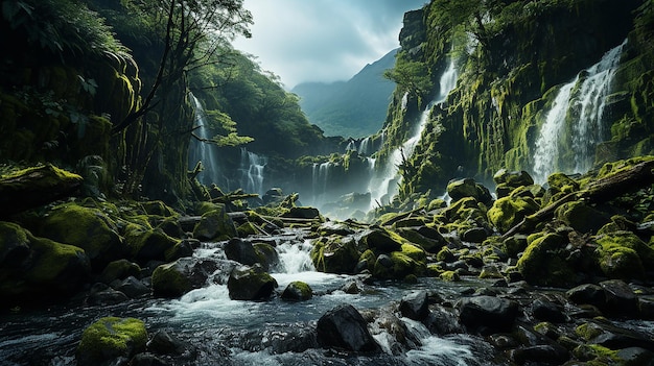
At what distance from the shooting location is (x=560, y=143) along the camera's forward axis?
80.0 feet

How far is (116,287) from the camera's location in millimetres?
8273

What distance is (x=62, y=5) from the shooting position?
1273cm

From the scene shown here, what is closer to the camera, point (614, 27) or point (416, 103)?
point (614, 27)

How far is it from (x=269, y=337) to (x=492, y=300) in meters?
4.19

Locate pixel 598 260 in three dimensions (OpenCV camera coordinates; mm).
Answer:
(7168, 2044, 8727)

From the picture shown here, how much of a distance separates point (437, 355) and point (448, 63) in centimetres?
5263

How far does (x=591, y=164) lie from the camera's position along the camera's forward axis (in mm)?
22047

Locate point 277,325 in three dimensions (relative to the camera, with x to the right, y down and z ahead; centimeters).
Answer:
(-93, 269, 621)

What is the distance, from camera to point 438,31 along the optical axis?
166 feet

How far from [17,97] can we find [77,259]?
7639mm

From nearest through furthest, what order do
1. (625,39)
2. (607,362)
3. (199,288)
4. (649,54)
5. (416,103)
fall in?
(607,362) → (199,288) → (649,54) → (625,39) → (416,103)

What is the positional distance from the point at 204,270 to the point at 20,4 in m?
10.7

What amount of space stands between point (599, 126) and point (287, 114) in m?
51.8

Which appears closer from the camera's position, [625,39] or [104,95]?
[104,95]

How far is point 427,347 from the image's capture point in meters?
5.45

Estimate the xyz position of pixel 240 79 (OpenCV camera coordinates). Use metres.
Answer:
(-15.10, -18.12, 57.81)

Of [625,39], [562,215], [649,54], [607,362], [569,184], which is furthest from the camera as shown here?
[625,39]

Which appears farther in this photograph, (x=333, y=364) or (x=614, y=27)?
(x=614, y=27)

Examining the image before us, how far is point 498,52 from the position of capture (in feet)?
111

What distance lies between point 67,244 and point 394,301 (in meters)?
8.00

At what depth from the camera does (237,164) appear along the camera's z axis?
186 feet

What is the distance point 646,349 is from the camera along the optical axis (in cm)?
465
